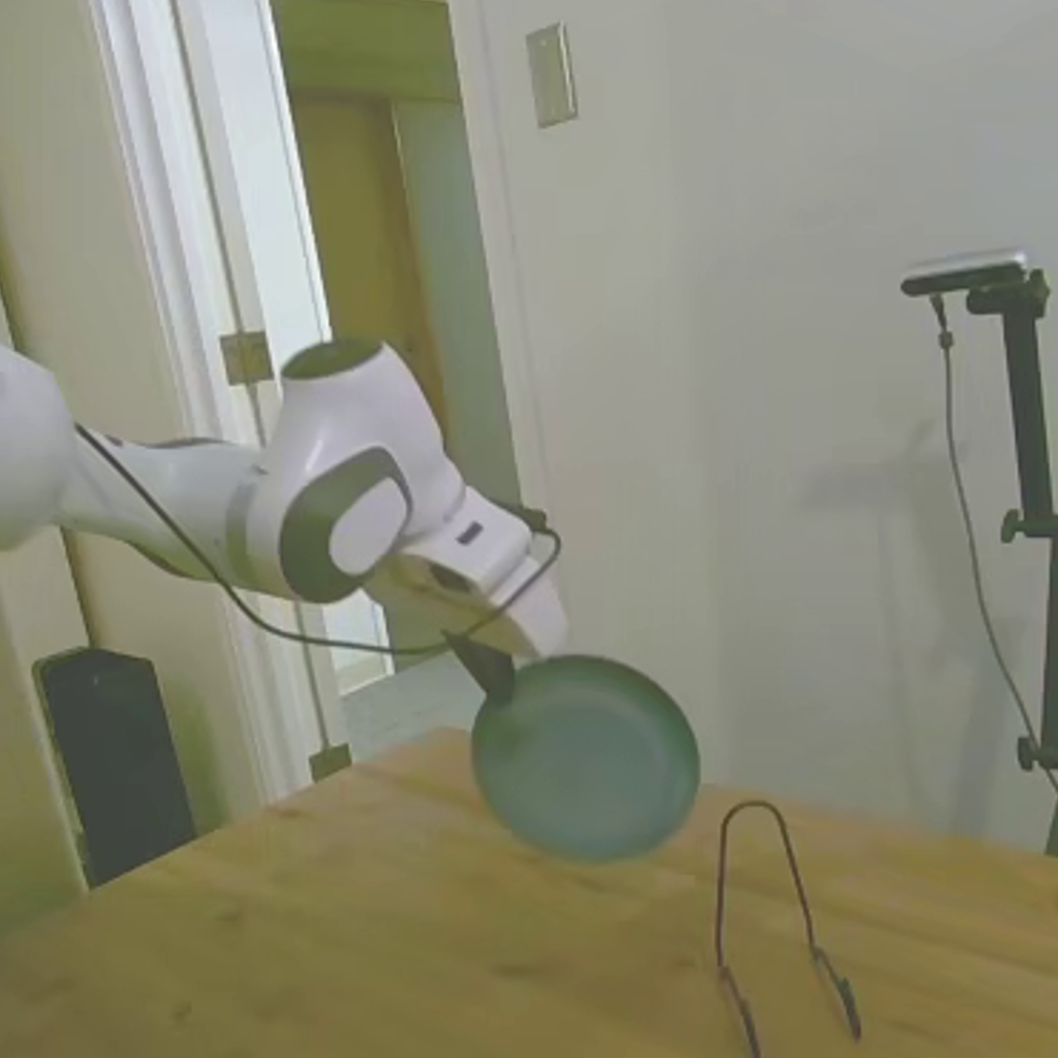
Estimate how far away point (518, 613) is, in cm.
80.6
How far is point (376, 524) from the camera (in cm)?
72.3
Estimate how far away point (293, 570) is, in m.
0.69
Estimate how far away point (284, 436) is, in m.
0.71
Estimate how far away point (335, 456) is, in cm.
71.1
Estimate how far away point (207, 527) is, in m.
0.72
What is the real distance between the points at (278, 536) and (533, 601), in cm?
19.8
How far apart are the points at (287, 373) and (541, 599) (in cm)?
23.4
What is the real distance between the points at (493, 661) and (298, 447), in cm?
27.7
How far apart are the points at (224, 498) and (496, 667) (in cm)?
28.7
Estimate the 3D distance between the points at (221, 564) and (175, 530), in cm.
4.1
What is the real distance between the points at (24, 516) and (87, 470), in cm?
15.2
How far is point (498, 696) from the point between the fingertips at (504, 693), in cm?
1.9
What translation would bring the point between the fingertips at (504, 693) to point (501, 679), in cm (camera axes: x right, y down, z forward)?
0.0, -1.4, -2.8
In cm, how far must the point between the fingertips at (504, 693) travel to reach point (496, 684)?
3.4
